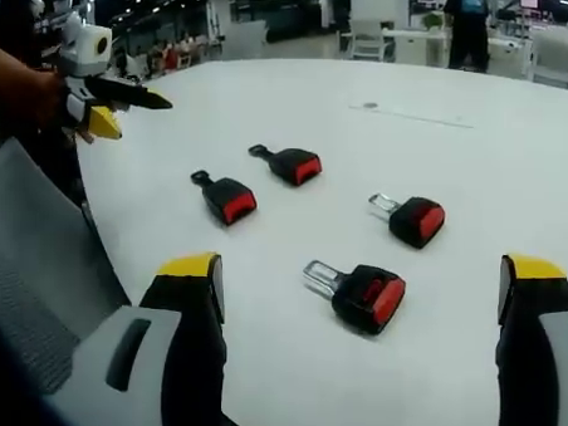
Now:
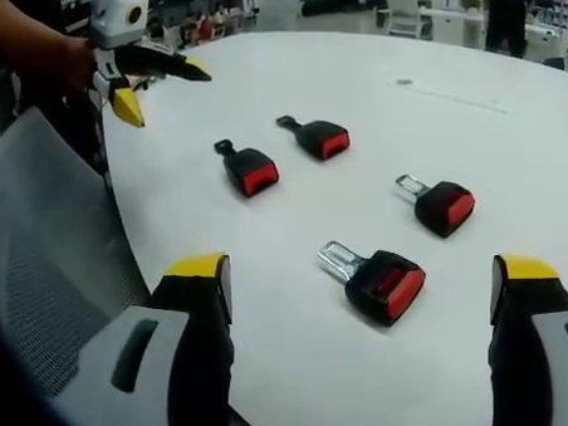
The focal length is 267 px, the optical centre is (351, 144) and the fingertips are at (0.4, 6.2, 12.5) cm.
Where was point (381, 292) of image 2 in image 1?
[366, 302]
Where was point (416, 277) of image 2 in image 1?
[397, 286]
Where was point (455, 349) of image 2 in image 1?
[443, 355]
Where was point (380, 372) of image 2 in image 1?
[373, 377]
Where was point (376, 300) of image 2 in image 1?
[362, 310]
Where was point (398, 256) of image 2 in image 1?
[379, 269]
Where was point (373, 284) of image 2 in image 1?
[358, 295]
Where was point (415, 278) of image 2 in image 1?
[396, 287]
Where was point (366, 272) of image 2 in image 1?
[349, 286]
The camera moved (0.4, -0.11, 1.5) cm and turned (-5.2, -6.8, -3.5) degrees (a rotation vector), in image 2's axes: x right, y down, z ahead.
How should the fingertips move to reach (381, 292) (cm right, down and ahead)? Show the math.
Same point in image 1: (366, 302)
Lens distortion: too large to triangulate
Depth ~ 16.4 cm
Right of the camera ~ 2.0 cm
Down from the camera ~ 10.3 cm
From the fingertips = (right, down, depth) - fingertips = (2.0, 10.3, 16.4) - (0.4, 6.2, 12.5) = (1.6, 4.1, 3.9) cm
If I closed now, would that point be between the fingertips? no
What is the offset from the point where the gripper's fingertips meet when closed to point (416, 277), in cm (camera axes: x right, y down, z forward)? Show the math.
Same point in image 1: (397, 286)
Lens distortion: too large to triangulate
Depth ~ 17.7 cm
Right of the camera ~ 4.8 cm
Down from the camera ~ 9.9 cm
From the fingertips = (right, down, depth) - fingertips = (4.8, 9.9, 17.7) - (0.4, 6.2, 12.5) = (4.4, 3.7, 5.2) cm
If I closed now, would that point be between the fingertips? no
